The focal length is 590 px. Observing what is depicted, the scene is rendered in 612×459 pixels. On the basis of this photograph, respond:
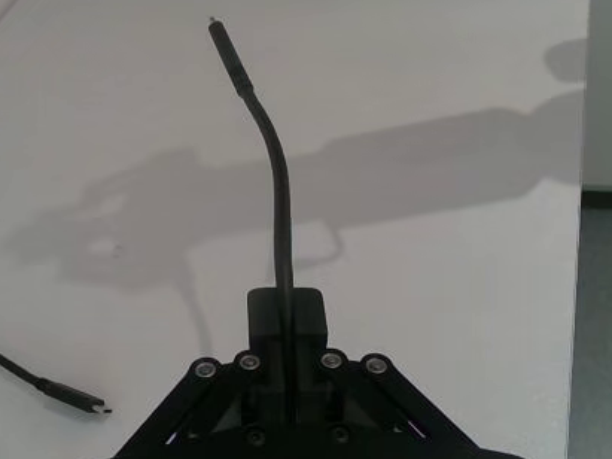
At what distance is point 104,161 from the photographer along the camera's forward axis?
39.2 centimetres

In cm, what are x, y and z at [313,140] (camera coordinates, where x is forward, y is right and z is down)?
(38.7, 0.4, -5.8)

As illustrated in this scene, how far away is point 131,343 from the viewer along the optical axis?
11.32 inches

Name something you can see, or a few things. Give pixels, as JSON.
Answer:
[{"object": "cable", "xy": [276, 182]}]

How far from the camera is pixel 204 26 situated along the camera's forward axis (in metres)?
0.518

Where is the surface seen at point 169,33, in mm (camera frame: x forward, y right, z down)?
(516, -122, -174)

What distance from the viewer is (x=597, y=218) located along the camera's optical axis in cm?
128.4

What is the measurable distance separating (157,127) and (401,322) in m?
0.231

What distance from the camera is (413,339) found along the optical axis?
28.1 cm

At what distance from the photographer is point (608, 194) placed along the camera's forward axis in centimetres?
132.1

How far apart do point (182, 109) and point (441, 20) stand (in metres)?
0.215

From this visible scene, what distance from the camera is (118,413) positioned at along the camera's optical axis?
26.4 cm

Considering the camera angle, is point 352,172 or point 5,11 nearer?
point 352,172

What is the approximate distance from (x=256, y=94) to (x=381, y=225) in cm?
15.8

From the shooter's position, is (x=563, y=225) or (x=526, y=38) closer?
(x=563, y=225)

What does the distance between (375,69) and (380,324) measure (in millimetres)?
223

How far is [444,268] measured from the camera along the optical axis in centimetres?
30.9

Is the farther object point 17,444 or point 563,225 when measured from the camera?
point 563,225
